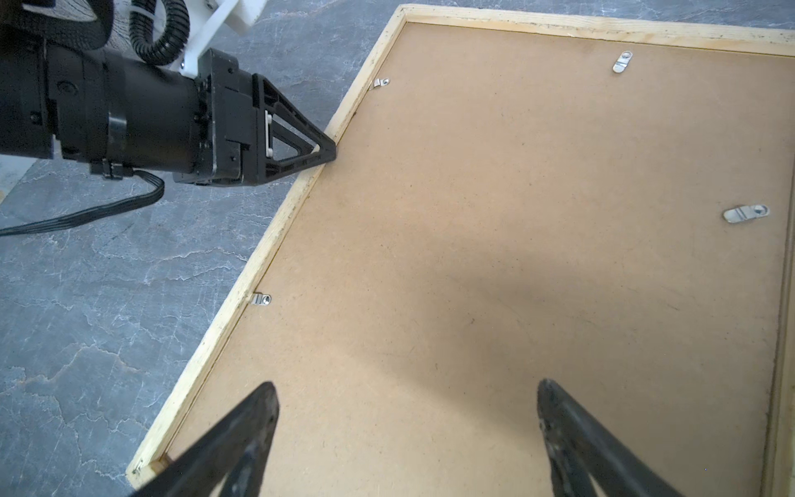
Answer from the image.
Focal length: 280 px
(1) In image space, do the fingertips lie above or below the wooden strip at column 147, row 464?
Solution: The fingertips appear above the wooden strip at column 147, row 464 in the shot.
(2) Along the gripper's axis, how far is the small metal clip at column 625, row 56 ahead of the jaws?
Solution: 19.8 centimetres from the fingertips.
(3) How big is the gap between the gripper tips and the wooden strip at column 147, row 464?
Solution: About 24.0 centimetres.
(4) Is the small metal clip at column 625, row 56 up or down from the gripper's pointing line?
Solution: It's up in the gripper's frame.
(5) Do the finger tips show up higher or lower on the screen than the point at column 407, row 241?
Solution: The finger tips are lower in the photo.
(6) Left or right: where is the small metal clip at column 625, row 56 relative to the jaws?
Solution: Looks like right.
